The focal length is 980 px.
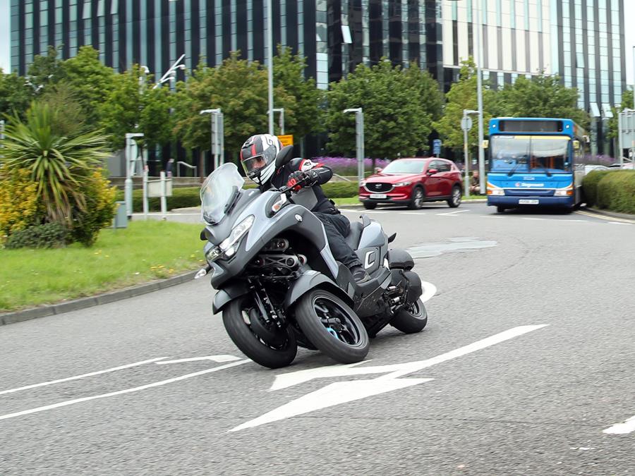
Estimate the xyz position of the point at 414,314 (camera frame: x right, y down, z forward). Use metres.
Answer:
(0.80, 0.63, 8.02)

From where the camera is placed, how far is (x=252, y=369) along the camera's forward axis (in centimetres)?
671

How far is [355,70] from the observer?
73.6 m

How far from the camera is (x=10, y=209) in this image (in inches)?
635

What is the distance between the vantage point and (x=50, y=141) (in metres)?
16.3

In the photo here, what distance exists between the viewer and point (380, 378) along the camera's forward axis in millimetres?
6051

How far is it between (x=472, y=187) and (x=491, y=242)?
98.7 ft

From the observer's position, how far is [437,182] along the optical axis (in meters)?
32.7

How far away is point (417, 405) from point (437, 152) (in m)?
45.2

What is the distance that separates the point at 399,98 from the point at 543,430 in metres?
60.1

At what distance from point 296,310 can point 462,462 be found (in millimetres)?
2263

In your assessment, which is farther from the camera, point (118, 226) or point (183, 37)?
point (183, 37)

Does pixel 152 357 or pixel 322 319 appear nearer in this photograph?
pixel 322 319

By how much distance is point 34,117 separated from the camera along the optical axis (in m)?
16.4

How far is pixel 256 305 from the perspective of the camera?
638 cm

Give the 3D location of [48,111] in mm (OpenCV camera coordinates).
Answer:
(-4568, -2155, 16578)

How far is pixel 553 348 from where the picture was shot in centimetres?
686

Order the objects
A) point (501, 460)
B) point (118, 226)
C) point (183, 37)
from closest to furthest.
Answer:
1. point (501, 460)
2. point (118, 226)
3. point (183, 37)

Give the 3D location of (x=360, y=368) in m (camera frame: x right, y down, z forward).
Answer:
(0.28, 0.85, 6.38)

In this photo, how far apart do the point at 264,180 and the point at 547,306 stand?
365 centimetres

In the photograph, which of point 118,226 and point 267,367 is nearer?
point 267,367

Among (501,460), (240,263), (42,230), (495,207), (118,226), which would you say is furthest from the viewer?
(495,207)

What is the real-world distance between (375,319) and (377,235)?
0.65 meters
